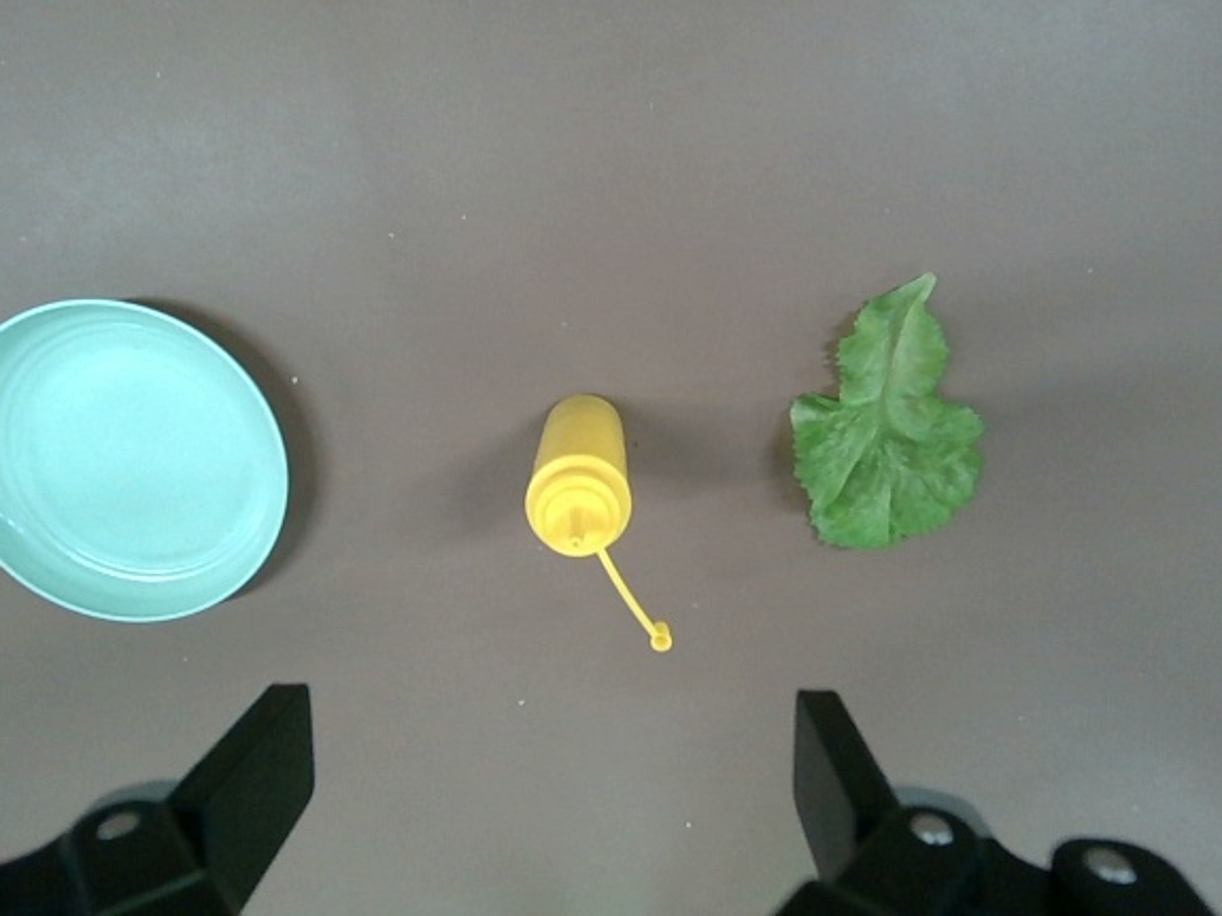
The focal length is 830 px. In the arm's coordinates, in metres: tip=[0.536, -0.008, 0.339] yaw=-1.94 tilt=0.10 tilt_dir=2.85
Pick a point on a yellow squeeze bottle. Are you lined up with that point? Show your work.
Yellow squeeze bottle: at (579, 502)
Going straight down, the gripper lands at: (586, 389)
Gap right in the picture ≈ -0.001 m
Gap up in the picture ≈ -0.022 m
Picture right, in the arm's axes = (cos(yaw), sin(yaw)) = (cos(-1.94), sin(-1.94)) = (-0.361, -0.933)
Picture up, in the arm's axes = (-sin(yaw), cos(yaw)) = (0.933, -0.361)
Move = gap right × picture right + gap up × picture up = -0.001 × (-0.361, -0.933) + (-0.022) × (0.933, -0.361) = (-0.020, 0.009) m
New position = tip + move = (0.536, -0.008) + (-0.020, 0.009) = (0.516, 0.001) m
Length of the move = √((-0.020)² + 0.009²) = 0.022 m
Lined up (within 0.02 m)? 0.022 ≥ 0.02, so no
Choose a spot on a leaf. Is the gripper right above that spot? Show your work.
Leaf: at (887, 458)
Going straight down, the gripper lands at: (586, 389)
Gap right in the picture ≈ 0.182 m
Gap up in the picture ≈ -0.046 m
Picture right, in the arm's axes = (cos(yaw), sin(yaw)) = (cos(-1.94), sin(-1.94)) = (-0.361, -0.933)
Picture up, in the arm's axes = (-sin(yaw), cos(yaw)) = (0.933, -0.361)
Move = gap right × picture right + gap up × picture up = 0.182 × (-0.361, -0.933) + (-0.046) × (0.933, -0.361) = (-0.109, -0.153) m
New position = tip + move = (0.536, -0.008) + (-0.109, -0.153) = (0.427, -0.161) m
Length of the move = √((-0.109)² + (-0.153)²) = 0.188 m
Lined up (within 0.02 m)? 0.188 ≥ 0.02, so no
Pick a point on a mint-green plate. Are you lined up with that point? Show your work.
Mint-green plate: at (115, 464)
Going straight down, the gripper lands at: (586, 389)
Gap right in the picture ≈ -0.287 m
Gap up in the picture ≈ -0.042 m
Picture right, in the arm's axes = (cos(yaw), sin(yaw)) = (cos(-1.94), sin(-1.94)) = (-0.361, -0.933)
Picture up, in the arm's axes = (-sin(yaw), cos(yaw)) = (0.933, -0.361)
Move = gap right × picture right + gap up × picture up = -0.287 × (-0.361, -0.933) + (-0.042) × (0.933, -0.361) = (0.064, 0.283) m
New position = tip + move = (0.536, -0.008) + (0.064, 0.283) = (0.600, 0.275) m
Length of the move = √(0.064² + 0.283²) = 0.290 m
Lined up (within 0.02 m)? 0.290 ≥ 0.02, so no
